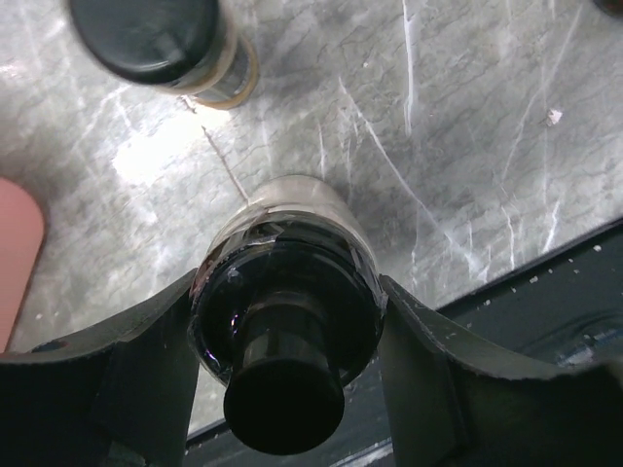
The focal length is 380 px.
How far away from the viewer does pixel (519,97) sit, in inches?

8.1

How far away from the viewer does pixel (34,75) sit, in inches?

7.8

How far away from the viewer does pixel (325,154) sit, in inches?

8.3

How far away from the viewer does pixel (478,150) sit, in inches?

8.4

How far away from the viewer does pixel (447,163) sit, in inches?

8.5

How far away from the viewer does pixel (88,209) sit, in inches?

8.5

